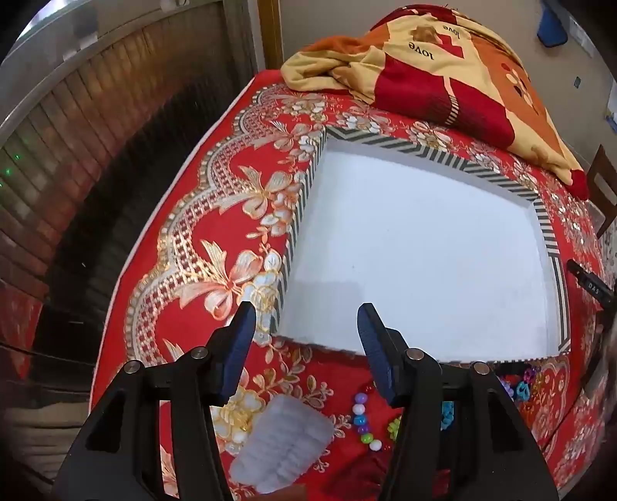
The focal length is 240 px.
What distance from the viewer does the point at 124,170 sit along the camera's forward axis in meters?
0.272

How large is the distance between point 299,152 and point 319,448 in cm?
29.7

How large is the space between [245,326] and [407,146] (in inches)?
10.01

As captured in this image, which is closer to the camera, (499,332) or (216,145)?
(499,332)

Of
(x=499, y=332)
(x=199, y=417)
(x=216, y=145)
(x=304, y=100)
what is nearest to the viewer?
(x=199, y=417)

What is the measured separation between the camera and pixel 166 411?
0.149m

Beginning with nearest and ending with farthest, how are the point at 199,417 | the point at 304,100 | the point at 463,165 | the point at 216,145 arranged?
the point at 199,417, the point at 463,165, the point at 216,145, the point at 304,100

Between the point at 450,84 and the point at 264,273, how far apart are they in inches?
17.64

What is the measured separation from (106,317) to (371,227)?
0.299m

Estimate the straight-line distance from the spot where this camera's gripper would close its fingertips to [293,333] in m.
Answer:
0.059

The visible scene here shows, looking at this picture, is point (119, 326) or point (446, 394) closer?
point (446, 394)

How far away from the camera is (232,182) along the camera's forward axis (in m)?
0.254

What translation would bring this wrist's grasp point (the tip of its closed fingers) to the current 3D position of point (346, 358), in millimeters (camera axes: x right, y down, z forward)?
(33, 49, 43)

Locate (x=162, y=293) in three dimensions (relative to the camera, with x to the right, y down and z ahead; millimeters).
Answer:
(-137, 39, 197)

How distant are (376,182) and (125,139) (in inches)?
14.32

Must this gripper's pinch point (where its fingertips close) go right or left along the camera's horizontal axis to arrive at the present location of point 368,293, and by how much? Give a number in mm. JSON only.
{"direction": "right", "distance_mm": 53}

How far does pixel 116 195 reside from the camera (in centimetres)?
27.0

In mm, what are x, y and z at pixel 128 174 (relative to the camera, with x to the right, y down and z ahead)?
(-279, -124, 284)

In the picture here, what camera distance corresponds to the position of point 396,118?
0.315 metres

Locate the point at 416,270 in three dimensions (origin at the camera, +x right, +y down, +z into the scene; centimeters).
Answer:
(10.2, 1.7, 20.2)

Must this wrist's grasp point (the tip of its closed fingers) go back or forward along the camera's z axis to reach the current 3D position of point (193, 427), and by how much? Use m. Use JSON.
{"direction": "back", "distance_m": 0.086}

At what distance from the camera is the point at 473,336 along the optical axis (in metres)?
0.172

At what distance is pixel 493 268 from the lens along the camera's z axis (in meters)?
0.201

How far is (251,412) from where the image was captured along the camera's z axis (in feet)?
0.505

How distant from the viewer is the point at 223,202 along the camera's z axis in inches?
9.52

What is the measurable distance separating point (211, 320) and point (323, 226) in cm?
13.3

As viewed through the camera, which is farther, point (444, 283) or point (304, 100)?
point (304, 100)
